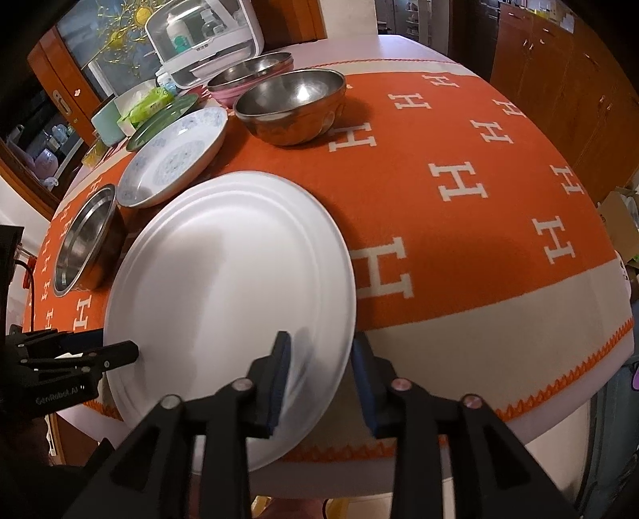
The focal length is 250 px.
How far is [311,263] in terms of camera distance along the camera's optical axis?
0.140 metres

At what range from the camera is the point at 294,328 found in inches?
5.19

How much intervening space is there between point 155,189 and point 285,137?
0.584 feet

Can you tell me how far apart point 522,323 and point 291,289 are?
158 millimetres

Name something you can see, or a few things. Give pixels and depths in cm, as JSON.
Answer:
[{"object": "orange tablecloth", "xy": [459, 132], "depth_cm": 20.1}, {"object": "green packet", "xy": [149, 102], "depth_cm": 35.2}]

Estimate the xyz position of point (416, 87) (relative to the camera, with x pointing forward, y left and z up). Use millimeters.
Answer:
(251, -136, 267)

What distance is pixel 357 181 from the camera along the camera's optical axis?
189mm

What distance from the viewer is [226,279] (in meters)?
0.158

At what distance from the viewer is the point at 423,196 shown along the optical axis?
17.3cm

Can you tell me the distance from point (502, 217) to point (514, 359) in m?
0.111

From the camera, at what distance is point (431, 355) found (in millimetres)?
129

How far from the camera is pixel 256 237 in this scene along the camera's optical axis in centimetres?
16.5

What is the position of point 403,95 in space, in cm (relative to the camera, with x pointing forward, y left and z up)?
(24.3, -10.9, 23.6)

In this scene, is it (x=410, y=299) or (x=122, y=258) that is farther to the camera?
(x=122, y=258)

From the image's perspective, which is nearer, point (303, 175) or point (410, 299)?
point (410, 299)

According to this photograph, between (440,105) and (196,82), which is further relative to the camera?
(196,82)

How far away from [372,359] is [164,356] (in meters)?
0.146

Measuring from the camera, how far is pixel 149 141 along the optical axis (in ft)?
0.851
